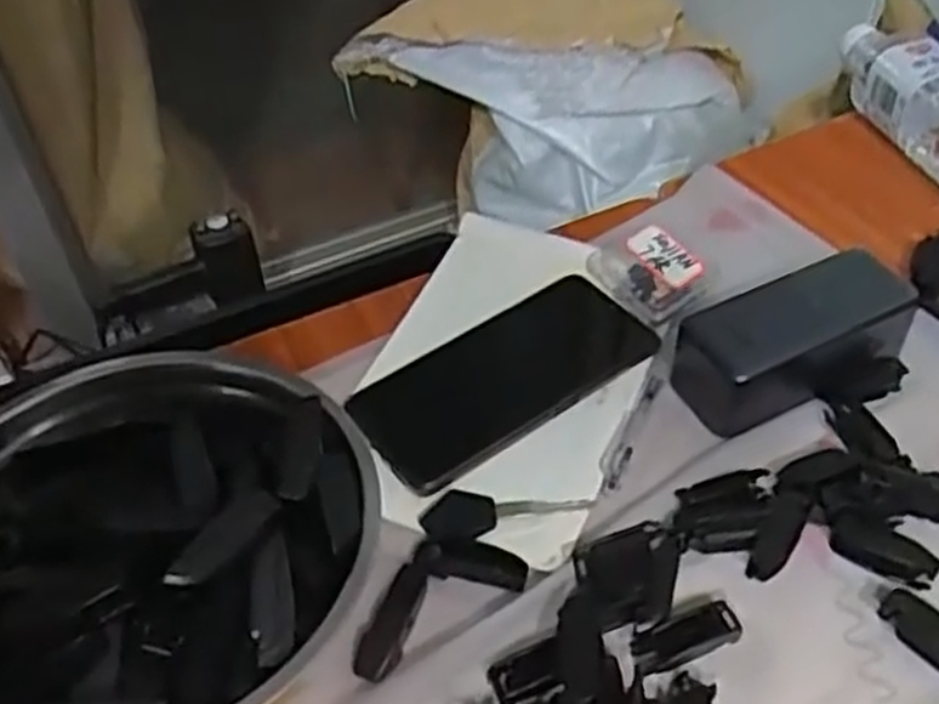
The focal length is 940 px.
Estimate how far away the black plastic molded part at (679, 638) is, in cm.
41.9
